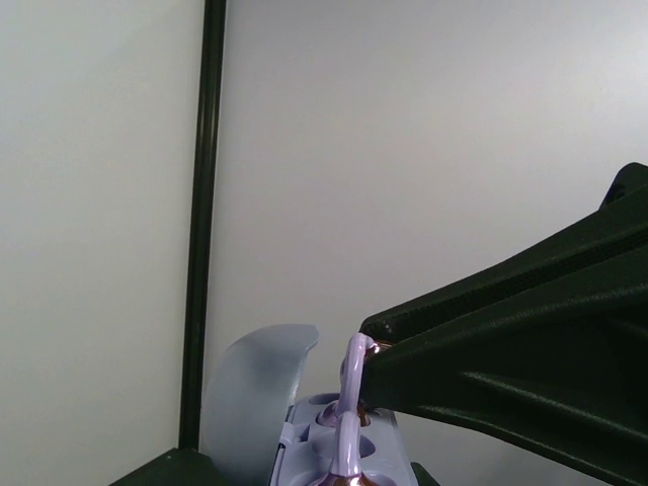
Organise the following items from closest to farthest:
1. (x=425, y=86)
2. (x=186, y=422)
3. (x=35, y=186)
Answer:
(x=35, y=186) < (x=425, y=86) < (x=186, y=422)

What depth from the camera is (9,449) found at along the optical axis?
603 millimetres

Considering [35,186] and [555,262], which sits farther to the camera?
[35,186]

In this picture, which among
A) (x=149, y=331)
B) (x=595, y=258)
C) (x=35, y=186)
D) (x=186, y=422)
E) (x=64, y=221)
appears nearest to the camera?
(x=595, y=258)

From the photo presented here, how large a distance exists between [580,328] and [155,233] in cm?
78.6

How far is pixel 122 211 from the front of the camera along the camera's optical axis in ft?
2.37

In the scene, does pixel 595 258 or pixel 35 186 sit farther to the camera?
pixel 35 186

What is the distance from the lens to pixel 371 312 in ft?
2.42

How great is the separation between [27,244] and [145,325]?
25.5 centimetres

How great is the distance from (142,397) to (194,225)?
329 mm

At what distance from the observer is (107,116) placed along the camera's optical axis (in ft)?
2.24

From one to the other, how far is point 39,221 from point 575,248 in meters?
0.67

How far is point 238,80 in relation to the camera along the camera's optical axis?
2.788ft

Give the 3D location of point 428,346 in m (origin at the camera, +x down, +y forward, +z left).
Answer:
(0.023, 0.098, -0.024)

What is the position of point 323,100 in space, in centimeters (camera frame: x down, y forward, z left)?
(-24.9, 77.3, 0.0)

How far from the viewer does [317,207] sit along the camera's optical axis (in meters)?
0.78

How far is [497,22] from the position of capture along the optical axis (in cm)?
64.8

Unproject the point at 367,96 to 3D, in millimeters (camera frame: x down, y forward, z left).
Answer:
(-245, 738, -73)

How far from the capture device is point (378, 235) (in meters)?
0.73

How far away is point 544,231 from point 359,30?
44.4 centimetres

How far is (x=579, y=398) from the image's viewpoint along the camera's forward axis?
9.5 centimetres

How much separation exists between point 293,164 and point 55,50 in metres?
0.38

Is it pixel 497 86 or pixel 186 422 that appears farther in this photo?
pixel 186 422
